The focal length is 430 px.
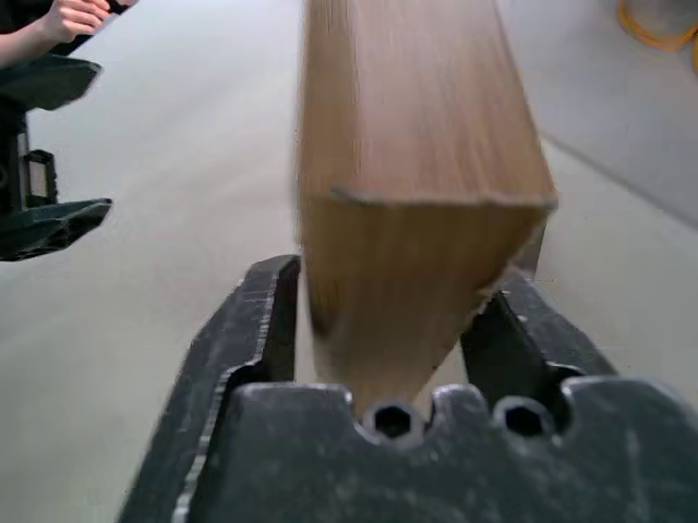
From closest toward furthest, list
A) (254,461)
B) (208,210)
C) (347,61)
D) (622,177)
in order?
(254,461) < (347,61) < (622,177) < (208,210)

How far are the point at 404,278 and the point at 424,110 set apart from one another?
0.083ft

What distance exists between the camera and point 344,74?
73 millimetres

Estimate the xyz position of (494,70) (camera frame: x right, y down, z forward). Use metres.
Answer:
(0.024, -0.031, 0.069)

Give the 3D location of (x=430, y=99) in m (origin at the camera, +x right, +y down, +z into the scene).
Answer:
(0.013, -0.025, 0.065)

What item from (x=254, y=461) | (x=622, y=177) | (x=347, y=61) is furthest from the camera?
(x=622, y=177)

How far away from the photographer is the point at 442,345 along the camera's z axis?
3.22 inches

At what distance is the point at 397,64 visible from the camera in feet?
0.228

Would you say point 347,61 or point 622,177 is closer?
point 347,61

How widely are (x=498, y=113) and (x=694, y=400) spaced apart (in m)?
0.149

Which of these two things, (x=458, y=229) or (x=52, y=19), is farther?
(x=52, y=19)

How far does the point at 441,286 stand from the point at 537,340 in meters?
0.017

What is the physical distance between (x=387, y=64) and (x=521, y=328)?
0.157 feet

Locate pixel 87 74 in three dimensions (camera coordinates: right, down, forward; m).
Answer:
(-0.123, -0.090, 0.205)

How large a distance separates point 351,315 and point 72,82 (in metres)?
0.211

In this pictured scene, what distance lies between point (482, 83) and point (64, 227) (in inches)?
7.98

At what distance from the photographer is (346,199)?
5.8 cm

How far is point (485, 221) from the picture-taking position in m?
0.058

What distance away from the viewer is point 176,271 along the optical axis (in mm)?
271

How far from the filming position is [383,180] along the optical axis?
0.058m

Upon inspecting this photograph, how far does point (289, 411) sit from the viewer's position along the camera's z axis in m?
0.056

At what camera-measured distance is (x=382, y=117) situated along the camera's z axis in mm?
64
